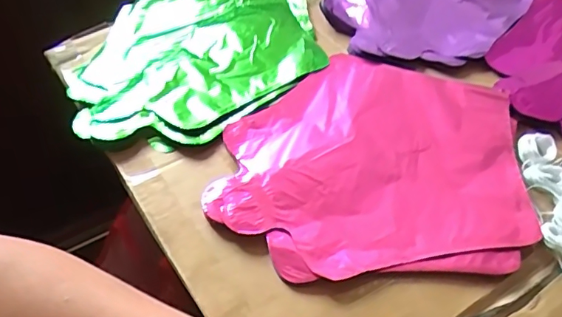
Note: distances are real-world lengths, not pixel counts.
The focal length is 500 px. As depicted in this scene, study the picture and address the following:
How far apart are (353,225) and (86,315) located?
0.195 m

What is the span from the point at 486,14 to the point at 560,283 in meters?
0.334

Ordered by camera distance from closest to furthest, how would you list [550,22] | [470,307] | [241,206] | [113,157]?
[470,307], [241,206], [113,157], [550,22]

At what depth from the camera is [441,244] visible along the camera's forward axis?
1.166 ft

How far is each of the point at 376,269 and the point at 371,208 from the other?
0.173 feet

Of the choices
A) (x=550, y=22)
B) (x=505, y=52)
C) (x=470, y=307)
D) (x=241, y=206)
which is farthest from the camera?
(x=550, y=22)

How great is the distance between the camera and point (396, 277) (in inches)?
13.60

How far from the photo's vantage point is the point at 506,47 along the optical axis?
51.8 centimetres

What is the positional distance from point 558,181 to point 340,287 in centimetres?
19.1

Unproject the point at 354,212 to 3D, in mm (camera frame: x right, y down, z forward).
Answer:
(55, 41, 378)

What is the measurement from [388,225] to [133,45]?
0.341 metres

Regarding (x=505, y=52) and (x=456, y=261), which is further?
(x=505, y=52)

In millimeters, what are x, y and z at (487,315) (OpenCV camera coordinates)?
(136, 103, 330)

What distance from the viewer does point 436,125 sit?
0.442 metres

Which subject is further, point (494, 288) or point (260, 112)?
point (260, 112)

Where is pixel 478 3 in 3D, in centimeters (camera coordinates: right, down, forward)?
(22.6, -17.7, 57.9)

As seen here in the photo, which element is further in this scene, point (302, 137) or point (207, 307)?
point (302, 137)

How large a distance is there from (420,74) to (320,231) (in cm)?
21.8

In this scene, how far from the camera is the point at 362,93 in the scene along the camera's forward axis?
1.543 ft

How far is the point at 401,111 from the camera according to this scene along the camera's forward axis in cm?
45.4

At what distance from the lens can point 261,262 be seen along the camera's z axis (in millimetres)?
355

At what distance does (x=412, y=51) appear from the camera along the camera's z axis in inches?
20.51

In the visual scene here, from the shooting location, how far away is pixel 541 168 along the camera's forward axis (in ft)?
1.324
